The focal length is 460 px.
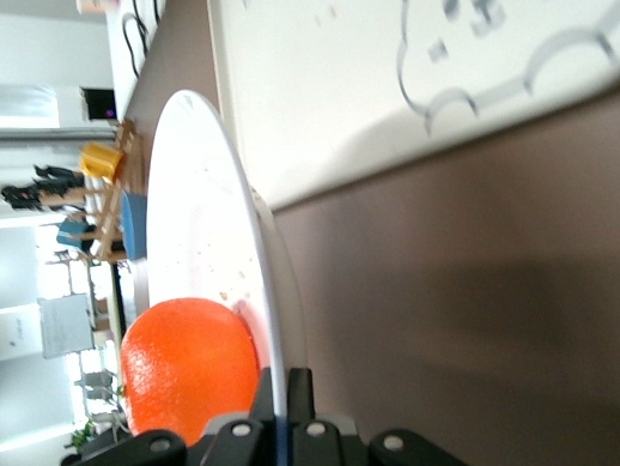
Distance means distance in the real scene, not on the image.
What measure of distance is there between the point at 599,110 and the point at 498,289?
0.082 meters

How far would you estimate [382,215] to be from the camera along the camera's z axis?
26.5cm

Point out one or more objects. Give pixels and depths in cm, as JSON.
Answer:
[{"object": "orange", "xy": [187, 363], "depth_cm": 19.4}, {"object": "plate", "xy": [194, 240], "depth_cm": 27.4}]

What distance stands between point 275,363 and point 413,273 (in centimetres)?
12.9

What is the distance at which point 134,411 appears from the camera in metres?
0.192

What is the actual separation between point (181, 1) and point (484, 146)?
1.743 ft

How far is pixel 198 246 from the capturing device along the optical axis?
0.894 feet

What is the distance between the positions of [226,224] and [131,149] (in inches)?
32.15

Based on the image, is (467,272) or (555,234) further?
(467,272)

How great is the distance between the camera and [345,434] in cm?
12.8

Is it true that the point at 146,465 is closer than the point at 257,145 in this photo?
Yes

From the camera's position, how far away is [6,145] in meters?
1.198

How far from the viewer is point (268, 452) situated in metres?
0.126

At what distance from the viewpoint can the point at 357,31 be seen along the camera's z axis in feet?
0.860

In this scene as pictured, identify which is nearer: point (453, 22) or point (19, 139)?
point (453, 22)

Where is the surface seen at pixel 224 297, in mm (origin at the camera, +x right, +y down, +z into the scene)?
(-46, 35, 251)

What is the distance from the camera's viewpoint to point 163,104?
2.453 feet

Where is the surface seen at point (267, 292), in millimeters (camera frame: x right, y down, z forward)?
(-12, 17, 133)
